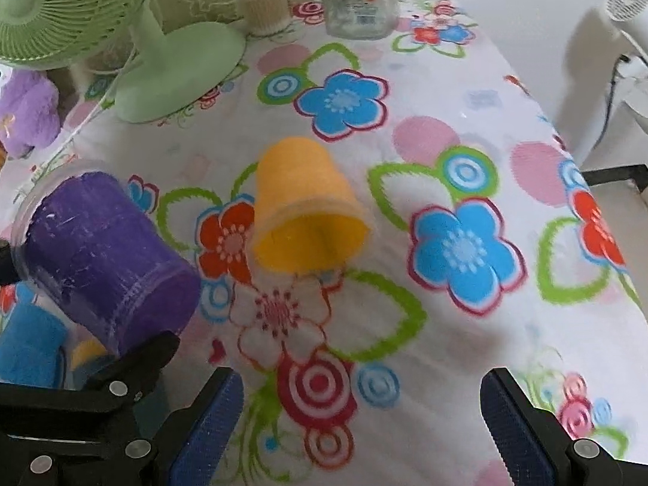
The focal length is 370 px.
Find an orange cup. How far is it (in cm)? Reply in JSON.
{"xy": [307, 208], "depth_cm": 18.4}
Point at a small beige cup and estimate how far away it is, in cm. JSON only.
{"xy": [262, 2], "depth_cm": 31.6}
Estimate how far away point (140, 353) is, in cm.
12.4
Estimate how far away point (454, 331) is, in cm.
22.1
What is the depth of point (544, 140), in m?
0.271
